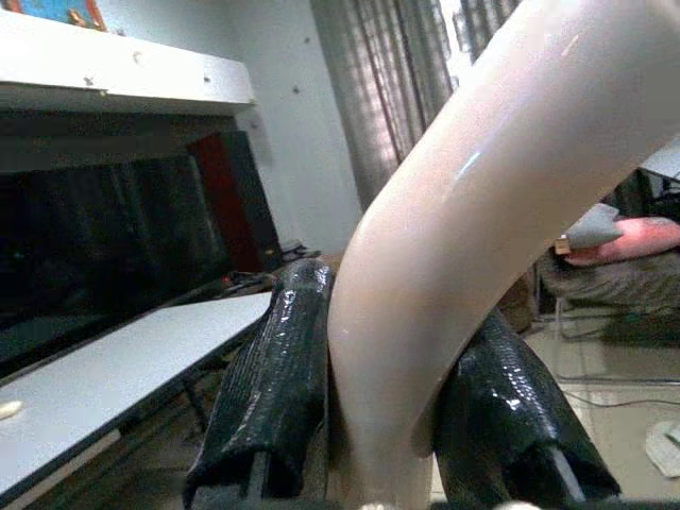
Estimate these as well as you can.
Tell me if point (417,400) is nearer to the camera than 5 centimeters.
No.

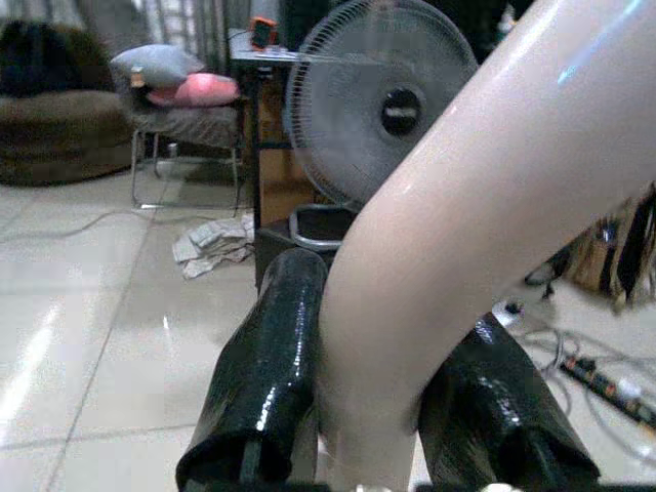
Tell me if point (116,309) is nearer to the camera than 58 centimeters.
No.

